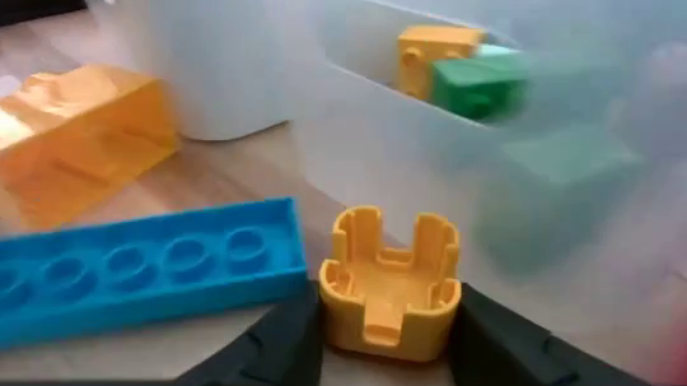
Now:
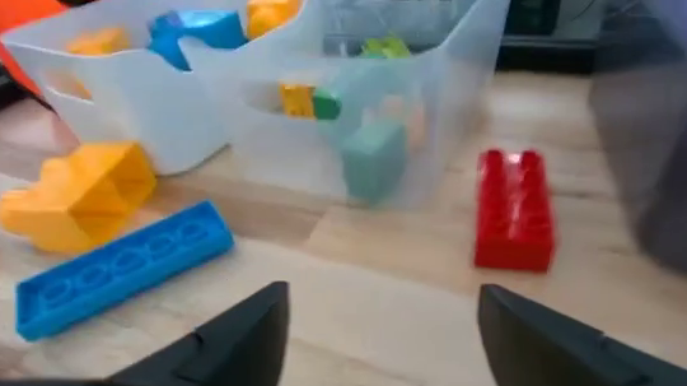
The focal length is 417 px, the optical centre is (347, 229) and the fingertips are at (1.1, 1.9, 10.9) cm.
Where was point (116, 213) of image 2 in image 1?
[97, 178]
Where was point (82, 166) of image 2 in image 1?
[63, 92]
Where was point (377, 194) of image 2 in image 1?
[531, 268]
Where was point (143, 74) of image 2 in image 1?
out of view
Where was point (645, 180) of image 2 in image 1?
out of view
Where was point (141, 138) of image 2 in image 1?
[170, 75]
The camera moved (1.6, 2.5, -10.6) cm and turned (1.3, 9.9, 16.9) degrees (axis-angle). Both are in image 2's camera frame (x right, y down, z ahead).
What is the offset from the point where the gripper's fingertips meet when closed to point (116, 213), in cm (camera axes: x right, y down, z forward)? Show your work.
Same point in image 1: (97, 178)
Lens distortion: small
Without the rotation = (97, 178) rotated by (-1.3, -9.9, -16.9) degrees = (-16, 278)
Parallax in x = -16 − 116 = -132 px
Pixels from centre = -16 − 347 = -363 px
Depth = (focal length × move right − pixels from centre × move ahead) / parallax = (417 × 1.6 − (-363) × (-10.6)) / (-132) = (667.2 − 3847.8) / (-132) = -3180.6 / (-132) = 24.1 cm
Right of the camera ≈ -13.5 cm
Down from the camera ≈ -0.9 cm
Offset = (right, down, depth) − fingertips = (-13.5, -0.9, 24.1) − (1.1, 1.9, 10.9) = (-14.6, -2.8, 13.2) cm
Between the fingers? no
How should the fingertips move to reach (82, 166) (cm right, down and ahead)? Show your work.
Same point in image 1: (63, 92)
Lens distortion: small
Without the rotation = (63, 92) rotated by (-1.3, -9.9, -16.9) degrees = (-88, 195)
Parallax in x = -88 − 82 = -170 px
Pixels from centre = -88 − 347 = -435 px
Depth = (focal length × move right − pixels from centre × move ahead) / parallax = (417 × 1.6 − (-435) × (-10.6)) / (-170) = (667.2 − 4611) / (-170) = -3943.8 / (-170) = 23.2 cm
Right of the camera ≈ -14.9 cm
Down from the camera ≈ -3.6 cm
Offset = (right, down, depth) − fingertips = (-14.9, -3.6, 23.2) − (1.1, 1.9, 10.9) = (-16.0, -5.5, 12.3) cm
Between the fingers? no
